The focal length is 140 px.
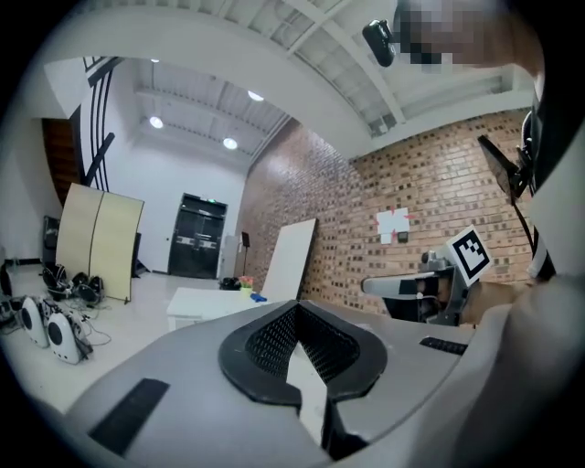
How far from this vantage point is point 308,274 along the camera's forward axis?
1.892 meters

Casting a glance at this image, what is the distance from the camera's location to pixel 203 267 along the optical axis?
4960 mm

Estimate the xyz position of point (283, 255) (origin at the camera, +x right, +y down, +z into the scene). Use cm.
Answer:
(-19.5, 35.3, 215.4)

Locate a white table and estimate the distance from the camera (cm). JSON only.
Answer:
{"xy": [196, 303], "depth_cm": 85.2}

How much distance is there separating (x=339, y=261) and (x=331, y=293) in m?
0.398

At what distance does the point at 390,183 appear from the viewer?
3.961 feet

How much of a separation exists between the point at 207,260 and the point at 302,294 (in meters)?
4.937

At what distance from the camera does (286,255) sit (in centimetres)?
209.1

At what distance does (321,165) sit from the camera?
2114 mm

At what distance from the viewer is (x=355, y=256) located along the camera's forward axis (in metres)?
1.405

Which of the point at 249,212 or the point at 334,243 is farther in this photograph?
the point at 249,212

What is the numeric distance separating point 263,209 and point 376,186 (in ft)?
9.429

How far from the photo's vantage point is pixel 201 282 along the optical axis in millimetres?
4231

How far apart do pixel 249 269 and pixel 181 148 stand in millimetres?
5936

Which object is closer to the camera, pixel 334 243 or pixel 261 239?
pixel 334 243

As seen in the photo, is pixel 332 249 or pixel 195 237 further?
pixel 195 237

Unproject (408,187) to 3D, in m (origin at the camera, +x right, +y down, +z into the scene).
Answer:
(1.056, -0.429, 1.063)

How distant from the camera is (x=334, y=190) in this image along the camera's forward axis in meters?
1.809
